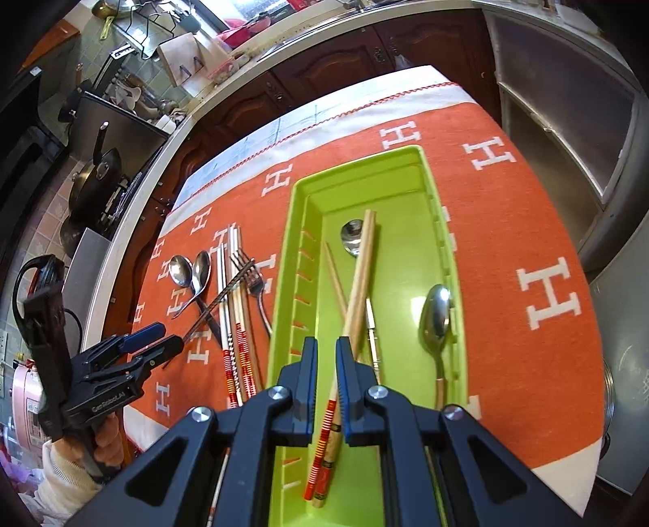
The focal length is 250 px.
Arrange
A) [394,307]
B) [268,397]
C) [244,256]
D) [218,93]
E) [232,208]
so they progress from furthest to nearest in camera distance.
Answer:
[218,93] → [232,208] → [244,256] → [394,307] → [268,397]

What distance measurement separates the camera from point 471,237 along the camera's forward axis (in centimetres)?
16.6

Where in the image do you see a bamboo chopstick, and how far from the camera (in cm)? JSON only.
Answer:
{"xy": [359, 279], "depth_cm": 18.1}

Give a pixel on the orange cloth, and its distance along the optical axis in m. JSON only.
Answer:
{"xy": [527, 226], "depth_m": 0.144}

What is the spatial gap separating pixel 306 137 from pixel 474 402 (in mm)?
389

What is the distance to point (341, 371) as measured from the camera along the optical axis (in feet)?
0.305

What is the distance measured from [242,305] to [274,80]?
78.0 cm

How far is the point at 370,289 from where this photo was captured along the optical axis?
18.9 centimetres

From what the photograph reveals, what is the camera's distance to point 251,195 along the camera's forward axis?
337 millimetres

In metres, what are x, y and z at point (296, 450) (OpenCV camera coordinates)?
(-0.021, 0.122, 0.146)

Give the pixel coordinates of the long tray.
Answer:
[417, 158]

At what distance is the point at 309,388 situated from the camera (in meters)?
0.084

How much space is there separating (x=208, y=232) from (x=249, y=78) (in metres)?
0.638

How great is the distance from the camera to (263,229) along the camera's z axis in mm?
289

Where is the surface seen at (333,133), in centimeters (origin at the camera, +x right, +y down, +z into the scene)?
(1.1, -20.7, 31.0)

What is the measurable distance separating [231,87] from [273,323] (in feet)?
2.854

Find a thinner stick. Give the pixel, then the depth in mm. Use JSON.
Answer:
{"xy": [333, 273], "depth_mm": 209}

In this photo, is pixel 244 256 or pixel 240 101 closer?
pixel 244 256

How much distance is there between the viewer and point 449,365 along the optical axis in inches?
5.41

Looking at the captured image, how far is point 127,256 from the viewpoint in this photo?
0.476m

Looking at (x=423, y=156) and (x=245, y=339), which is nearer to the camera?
(x=423, y=156)
